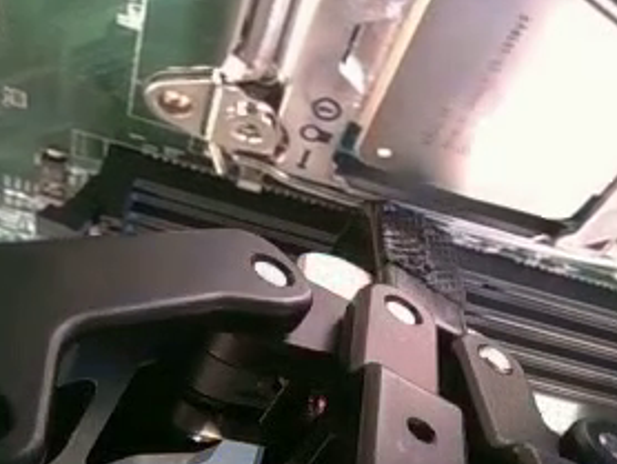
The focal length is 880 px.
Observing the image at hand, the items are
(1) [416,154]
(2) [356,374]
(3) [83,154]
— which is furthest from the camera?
(3) [83,154]

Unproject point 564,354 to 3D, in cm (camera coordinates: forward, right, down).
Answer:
(18.2, 5.4, 2.6)

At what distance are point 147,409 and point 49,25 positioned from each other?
6.2cm

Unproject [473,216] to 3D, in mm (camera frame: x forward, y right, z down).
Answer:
(146, 28, -3)

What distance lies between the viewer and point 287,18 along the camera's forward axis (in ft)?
0.39

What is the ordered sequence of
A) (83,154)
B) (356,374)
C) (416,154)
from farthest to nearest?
(83,154) > (416,154) > (356,374)

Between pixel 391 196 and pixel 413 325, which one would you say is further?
pixel 391 196

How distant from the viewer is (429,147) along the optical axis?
0.13 metres

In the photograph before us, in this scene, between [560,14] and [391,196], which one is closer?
[560,14]

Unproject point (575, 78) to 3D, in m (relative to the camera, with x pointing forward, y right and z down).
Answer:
(0.117, 0.036, -0.020)

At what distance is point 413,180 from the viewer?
0.456 feet

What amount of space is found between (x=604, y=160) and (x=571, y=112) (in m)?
0.01

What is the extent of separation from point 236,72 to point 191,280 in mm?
39

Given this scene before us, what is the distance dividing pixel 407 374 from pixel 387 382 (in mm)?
10

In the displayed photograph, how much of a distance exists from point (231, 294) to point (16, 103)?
6.6 centimetres

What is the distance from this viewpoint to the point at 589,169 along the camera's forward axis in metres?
0.13

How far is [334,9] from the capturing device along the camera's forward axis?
0.12 meters

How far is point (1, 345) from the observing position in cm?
7.9

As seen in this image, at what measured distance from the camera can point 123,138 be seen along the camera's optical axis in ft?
0.50

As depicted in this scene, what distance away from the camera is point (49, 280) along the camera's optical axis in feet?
0.29

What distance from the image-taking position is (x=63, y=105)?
148 mm

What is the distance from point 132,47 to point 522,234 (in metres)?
0.07

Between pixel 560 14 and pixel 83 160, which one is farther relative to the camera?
pixel 83 160
